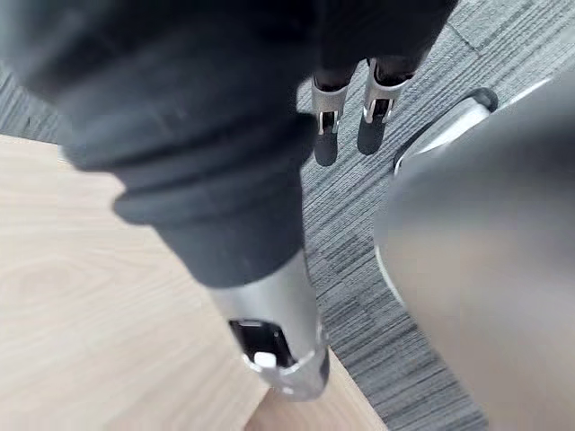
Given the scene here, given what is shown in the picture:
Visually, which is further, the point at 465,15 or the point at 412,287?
the point at 465,15

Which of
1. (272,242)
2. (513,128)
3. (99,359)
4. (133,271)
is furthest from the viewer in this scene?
(133,271)

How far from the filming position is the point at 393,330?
585 millimetres

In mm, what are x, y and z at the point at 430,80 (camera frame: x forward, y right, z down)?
(526, 292, -282)

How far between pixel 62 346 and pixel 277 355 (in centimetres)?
24.3

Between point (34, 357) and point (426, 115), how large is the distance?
2.164 feet

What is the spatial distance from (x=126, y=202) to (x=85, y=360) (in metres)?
0.254

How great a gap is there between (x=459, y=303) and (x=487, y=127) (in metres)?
0.066

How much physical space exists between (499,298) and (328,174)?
1.864 ft

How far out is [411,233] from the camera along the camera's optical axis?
0.090 m

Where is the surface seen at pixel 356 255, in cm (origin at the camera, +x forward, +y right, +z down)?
(60.4, 17.0, 6.5)

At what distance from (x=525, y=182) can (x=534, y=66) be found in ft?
2.014

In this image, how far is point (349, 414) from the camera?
0.564 metres

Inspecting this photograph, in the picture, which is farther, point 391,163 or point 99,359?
point 391,163

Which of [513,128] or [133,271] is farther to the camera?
[133,271]

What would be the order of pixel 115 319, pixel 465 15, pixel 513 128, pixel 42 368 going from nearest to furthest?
pixel 513 128 < pixel 42 368 < pixel 115 319 < pixel 465 15

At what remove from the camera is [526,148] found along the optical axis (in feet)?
0.239

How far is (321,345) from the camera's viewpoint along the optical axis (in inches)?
3.37

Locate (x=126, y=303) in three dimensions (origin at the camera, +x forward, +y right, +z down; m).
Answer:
(0.297, -0.167, 0.084)

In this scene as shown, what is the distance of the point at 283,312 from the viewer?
0.068 meters

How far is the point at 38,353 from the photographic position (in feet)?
0.689

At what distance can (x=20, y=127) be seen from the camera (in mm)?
944

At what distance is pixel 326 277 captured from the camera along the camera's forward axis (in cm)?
63.0
